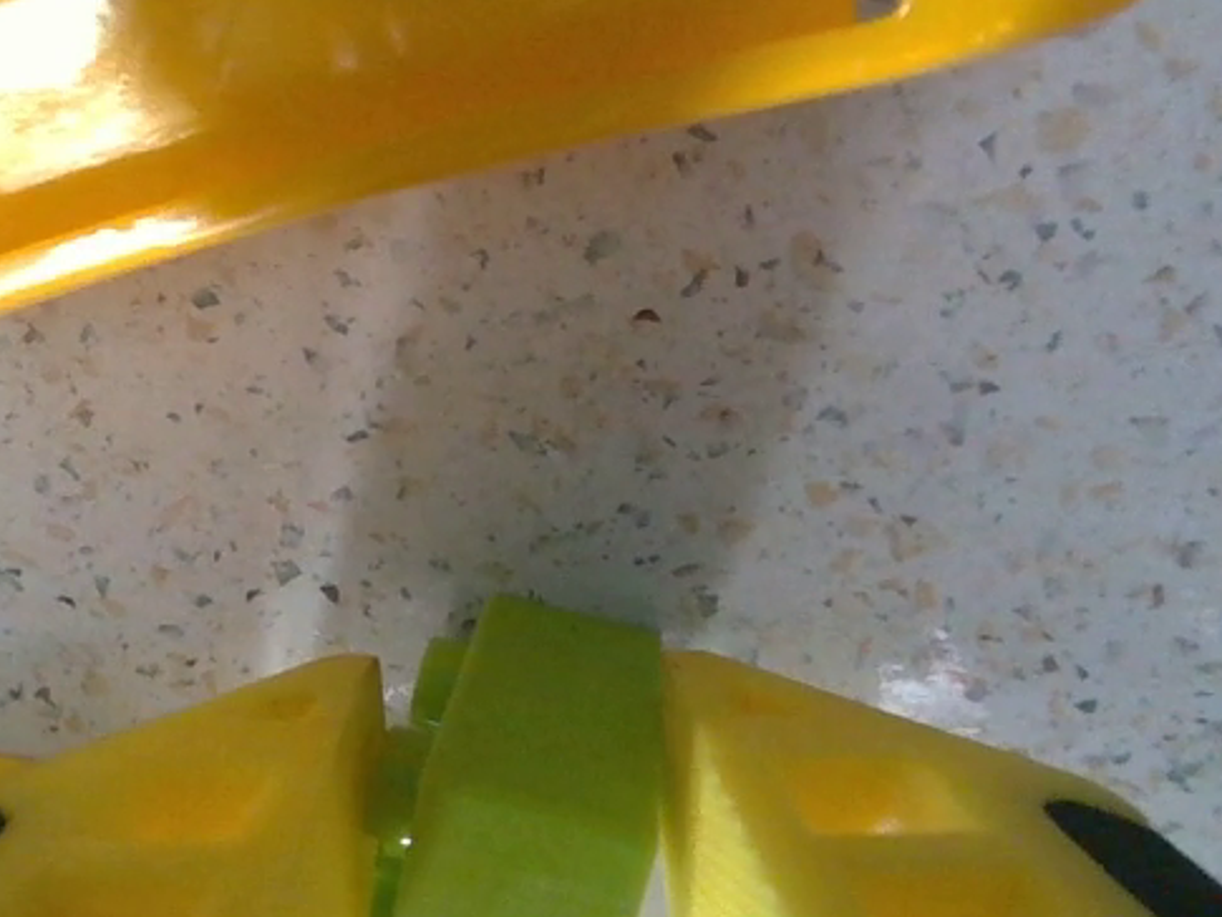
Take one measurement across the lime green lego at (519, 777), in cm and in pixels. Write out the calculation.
True span: about 2.0 cm
Endpoints: (424, 759), (661, 806)
Span in the image = sqrt((661 - 424)^2 + (806 - 759)^2) = 242 px
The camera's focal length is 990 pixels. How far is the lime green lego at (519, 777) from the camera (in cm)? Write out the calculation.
Depth = focal length * true span / span in the image = 990 * 2.0 / 242 = 8.2 cm
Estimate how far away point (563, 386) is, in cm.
10.1
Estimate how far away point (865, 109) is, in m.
0.090
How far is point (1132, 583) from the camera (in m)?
0.095
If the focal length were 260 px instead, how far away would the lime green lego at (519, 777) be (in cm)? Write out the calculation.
Depth = focal length * true span / span in the image = 260 * 2.0 / 242 = 2.1 cm
